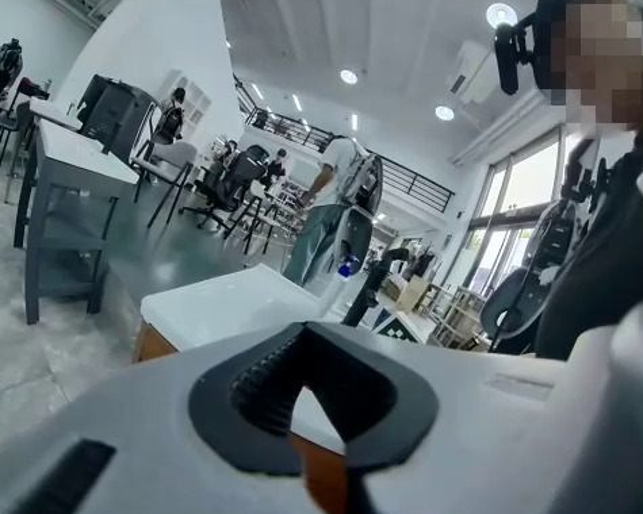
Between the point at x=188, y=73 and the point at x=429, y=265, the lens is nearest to the point at x=188, y=73.
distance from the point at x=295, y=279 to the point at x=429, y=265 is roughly 5.0 m
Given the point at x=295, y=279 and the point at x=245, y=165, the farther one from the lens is the point at x=245, y=165.
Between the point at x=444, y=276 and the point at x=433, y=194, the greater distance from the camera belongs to the point at x=433, y=194.
